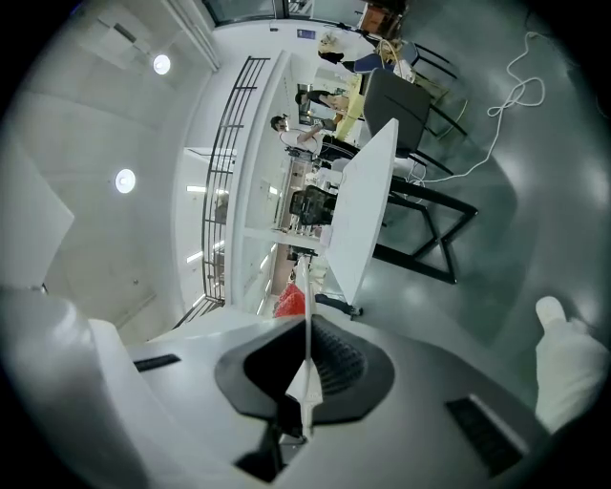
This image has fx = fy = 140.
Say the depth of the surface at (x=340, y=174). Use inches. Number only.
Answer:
37.0
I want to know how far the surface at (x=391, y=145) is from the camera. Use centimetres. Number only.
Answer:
38.0
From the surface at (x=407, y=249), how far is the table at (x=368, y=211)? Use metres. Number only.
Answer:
0.967
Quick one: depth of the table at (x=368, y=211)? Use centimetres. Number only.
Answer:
51.2
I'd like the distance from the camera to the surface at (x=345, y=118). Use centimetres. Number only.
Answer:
144.4
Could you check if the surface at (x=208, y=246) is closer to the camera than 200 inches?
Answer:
yep
